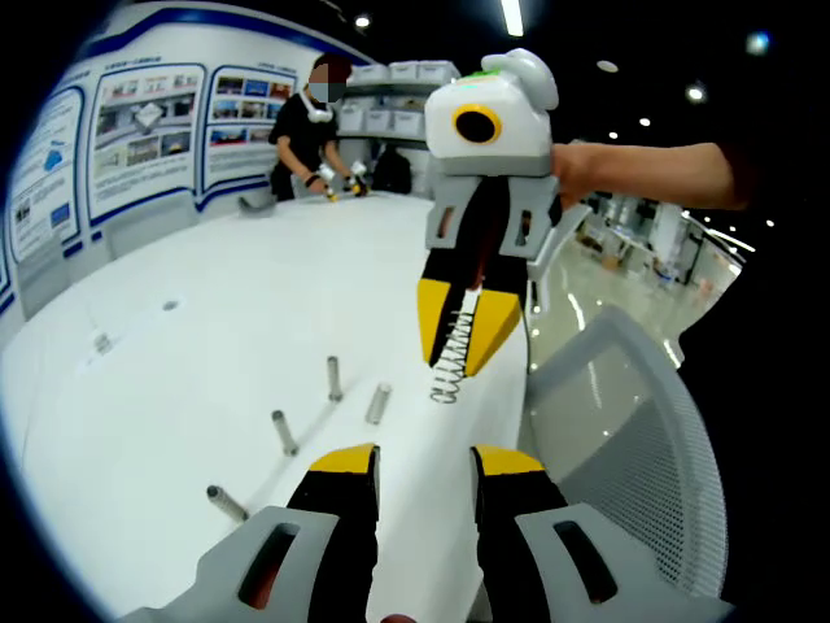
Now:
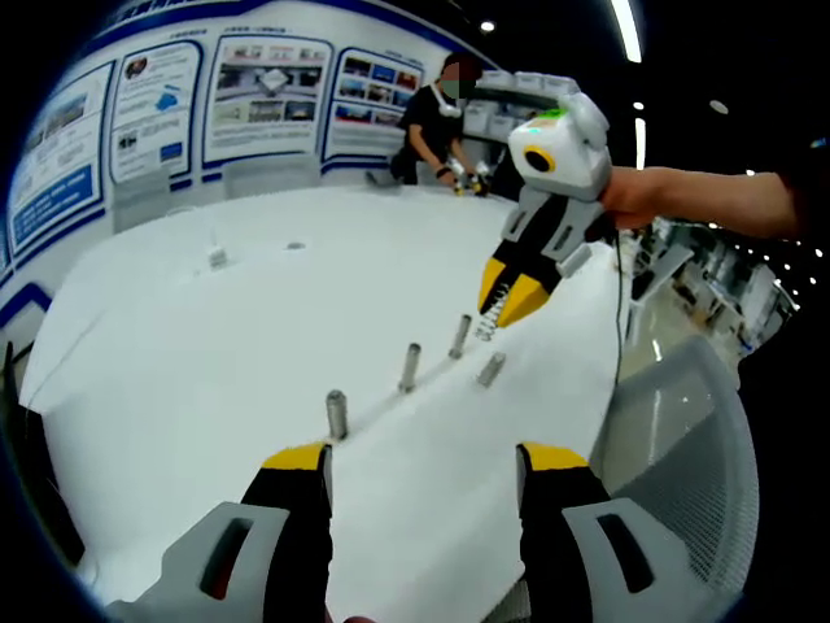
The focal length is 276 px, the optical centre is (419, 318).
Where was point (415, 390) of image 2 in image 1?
[301, 450]
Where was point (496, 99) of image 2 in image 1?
[371, 94]
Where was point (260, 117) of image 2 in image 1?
[137, 158]
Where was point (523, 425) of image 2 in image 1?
[423, 456]
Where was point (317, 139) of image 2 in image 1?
[194, 170]
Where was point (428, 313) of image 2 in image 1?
[303, 353]
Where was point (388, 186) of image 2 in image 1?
[263, 208]
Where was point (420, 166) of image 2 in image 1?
[294, 179]
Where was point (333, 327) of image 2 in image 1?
[211, 397]
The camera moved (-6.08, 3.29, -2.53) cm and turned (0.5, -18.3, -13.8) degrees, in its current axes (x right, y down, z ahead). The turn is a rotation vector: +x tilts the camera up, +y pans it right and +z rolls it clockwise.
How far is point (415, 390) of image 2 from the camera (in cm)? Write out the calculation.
In image 1: (301, 450)
Lens distortion: too large to triangulate
Depth by eye ≈ 28.0 cm
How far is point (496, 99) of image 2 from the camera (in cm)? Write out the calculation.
In image 1: (371, 94)
Lens distortion: too large to triangulate
Depth by eye ≈ 218.5 cm
